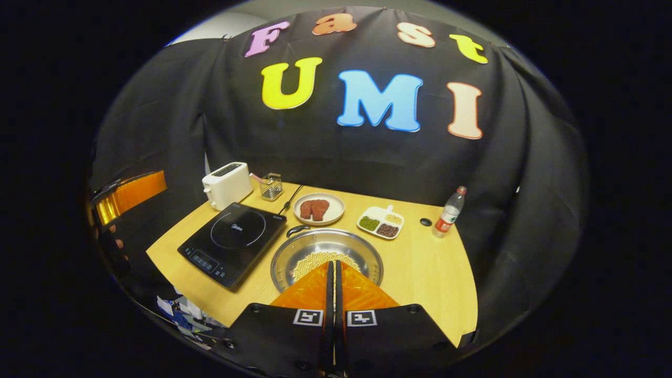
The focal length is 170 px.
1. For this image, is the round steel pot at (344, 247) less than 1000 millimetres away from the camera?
Yes.
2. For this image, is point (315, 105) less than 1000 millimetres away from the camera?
Yes.
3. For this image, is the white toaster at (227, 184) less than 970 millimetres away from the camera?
Yes.
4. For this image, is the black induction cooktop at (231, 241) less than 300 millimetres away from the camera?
No.
